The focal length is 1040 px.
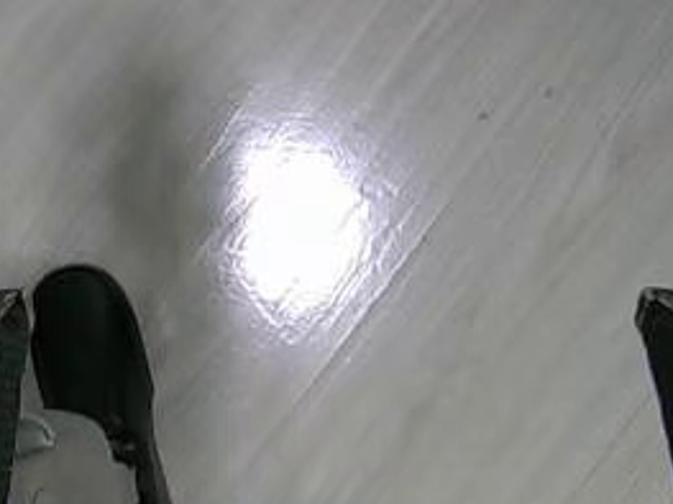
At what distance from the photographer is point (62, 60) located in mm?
636

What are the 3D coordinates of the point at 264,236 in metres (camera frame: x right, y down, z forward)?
(-0.046, -0.011, 0.660)

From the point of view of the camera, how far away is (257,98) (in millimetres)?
653

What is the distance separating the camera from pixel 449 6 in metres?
0.665

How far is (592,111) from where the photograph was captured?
0.684m

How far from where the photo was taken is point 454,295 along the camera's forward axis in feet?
2.228

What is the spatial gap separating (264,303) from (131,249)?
9.2 centimetres

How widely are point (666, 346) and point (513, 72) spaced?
0.583 metres

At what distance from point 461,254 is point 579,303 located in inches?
3.33

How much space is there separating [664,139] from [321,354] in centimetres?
26.5

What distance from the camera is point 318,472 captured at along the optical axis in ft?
2.217

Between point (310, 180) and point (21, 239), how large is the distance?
7.38 inches

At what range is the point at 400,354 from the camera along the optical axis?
677 millimetres

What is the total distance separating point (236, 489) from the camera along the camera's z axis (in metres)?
0.670

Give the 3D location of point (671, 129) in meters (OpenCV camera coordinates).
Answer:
(0.219, -0.082, 0.692)

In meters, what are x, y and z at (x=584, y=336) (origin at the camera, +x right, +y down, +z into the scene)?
(0.161, 0.054, 0.693)

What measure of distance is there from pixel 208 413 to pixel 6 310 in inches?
22.41

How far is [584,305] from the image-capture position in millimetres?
692
